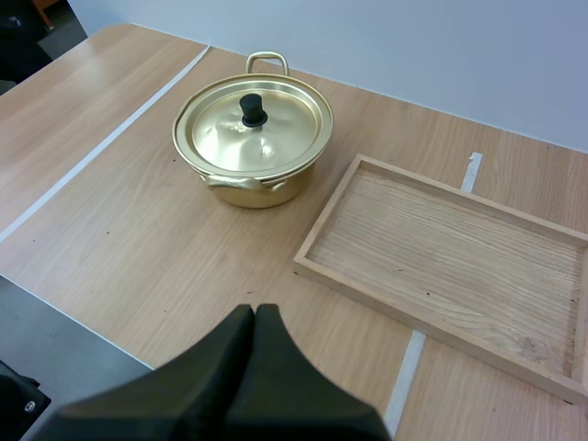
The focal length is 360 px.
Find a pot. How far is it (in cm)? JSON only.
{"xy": [251, 175], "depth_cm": 33.8}
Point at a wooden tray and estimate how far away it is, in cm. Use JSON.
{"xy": [450, 265], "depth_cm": 35.3}
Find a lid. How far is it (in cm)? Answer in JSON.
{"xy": [276, 133], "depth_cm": 36.8}
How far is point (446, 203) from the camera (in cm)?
39.4
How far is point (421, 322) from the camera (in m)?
0.315
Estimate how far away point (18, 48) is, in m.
1.912
